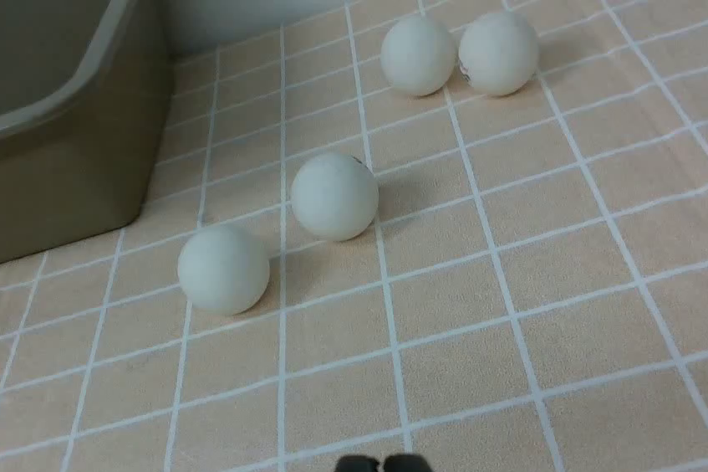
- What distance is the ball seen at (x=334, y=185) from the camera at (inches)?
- 12.9 in
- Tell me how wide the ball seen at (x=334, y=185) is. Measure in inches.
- 1.6 in
